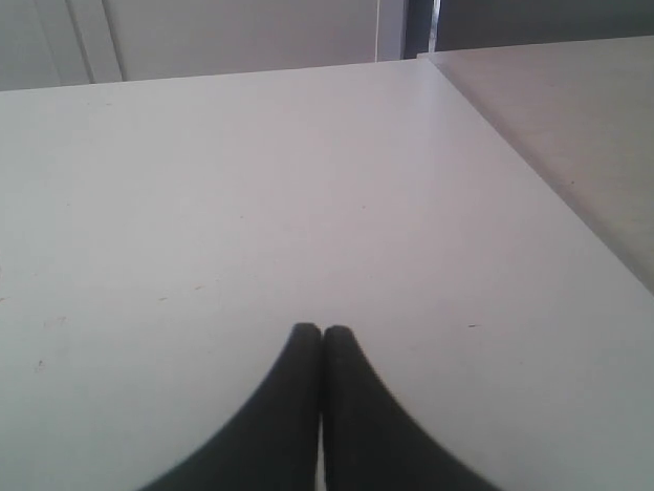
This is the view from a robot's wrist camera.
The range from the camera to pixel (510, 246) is 400 millimeters.
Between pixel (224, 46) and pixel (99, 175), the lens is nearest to pixel (99, 175).
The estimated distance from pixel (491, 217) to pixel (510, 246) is 38 millimeters.
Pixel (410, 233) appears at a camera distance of 417 millimeters.
